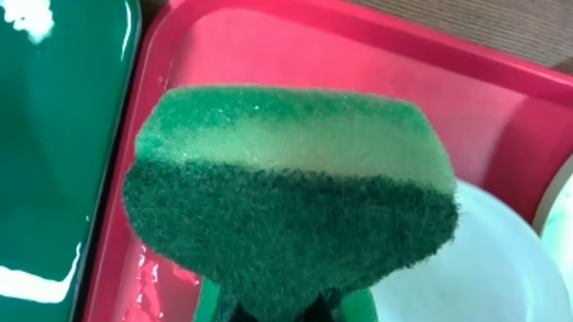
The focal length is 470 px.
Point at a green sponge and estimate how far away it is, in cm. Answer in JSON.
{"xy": [291, 184], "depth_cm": 7.2}
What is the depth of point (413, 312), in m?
0.255
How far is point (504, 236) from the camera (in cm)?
23.5
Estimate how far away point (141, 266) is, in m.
0.254
